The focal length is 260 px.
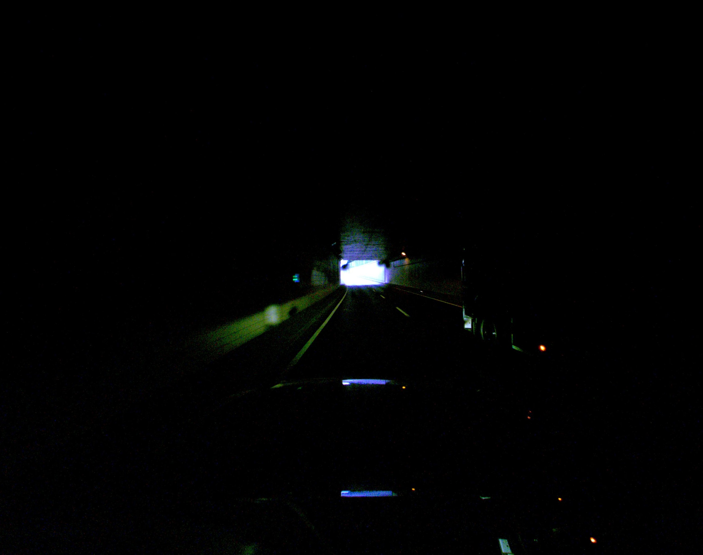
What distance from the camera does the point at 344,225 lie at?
16.0 meters

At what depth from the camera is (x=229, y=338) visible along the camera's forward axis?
4978 millimetres

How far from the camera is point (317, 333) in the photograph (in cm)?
726

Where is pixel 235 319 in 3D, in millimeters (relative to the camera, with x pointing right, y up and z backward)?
(-2432, -864, -5283)

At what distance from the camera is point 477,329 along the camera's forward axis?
5.18 metres

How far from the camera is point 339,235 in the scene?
783 inches

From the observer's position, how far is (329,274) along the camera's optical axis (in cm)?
2199

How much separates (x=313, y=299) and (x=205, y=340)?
10.1 metres

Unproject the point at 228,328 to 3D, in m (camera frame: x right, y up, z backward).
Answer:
(-2.39, -0.98, -4.92)

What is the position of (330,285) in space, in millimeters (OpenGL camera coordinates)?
(-2266, -787, -22661)

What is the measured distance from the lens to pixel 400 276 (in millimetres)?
38342

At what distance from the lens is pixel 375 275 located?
68.3 meters

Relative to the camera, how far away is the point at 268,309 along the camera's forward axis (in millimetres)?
7143

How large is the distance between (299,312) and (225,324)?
587 centimetres
